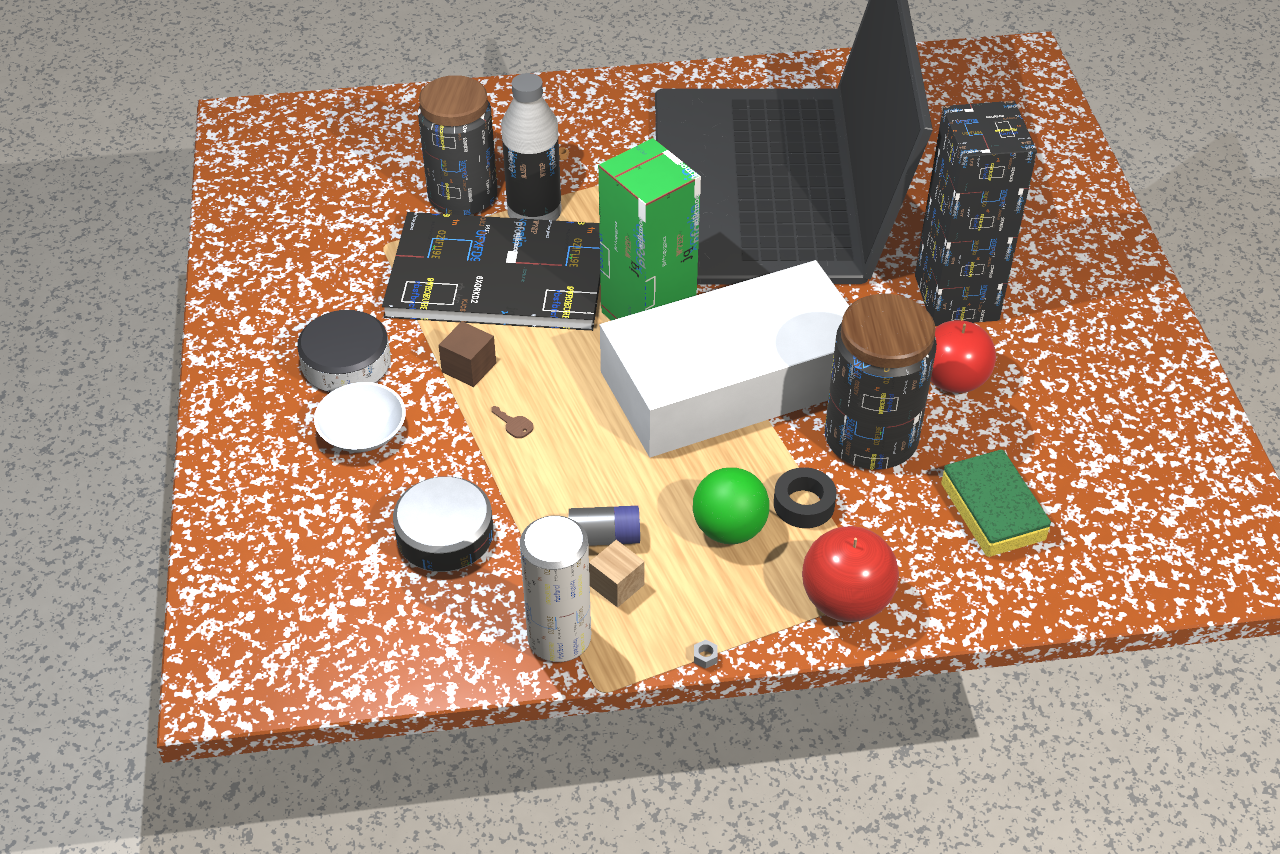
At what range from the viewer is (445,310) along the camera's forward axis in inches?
65.00

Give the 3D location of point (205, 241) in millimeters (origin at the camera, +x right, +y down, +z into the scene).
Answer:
(-447, -191, 1742)

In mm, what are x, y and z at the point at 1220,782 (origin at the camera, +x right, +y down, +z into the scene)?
(743, 455, 2169)

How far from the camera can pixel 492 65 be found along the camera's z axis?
10.462 feet

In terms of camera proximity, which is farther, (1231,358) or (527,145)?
(1231,358)

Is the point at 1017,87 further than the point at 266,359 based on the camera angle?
Yes

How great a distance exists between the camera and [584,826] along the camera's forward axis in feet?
6.974

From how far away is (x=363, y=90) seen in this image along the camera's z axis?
1.913m

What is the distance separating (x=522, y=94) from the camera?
164.6 centimetres

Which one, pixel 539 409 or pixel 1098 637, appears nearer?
pixel 1098 637

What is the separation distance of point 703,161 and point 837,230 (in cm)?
17.5

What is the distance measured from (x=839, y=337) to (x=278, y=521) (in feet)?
1.701

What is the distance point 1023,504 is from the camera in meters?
1.477

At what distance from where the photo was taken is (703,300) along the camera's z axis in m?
1.589

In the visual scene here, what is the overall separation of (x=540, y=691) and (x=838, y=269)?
0.565 m

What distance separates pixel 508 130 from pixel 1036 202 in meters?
0.562

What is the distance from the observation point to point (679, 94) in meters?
1.887
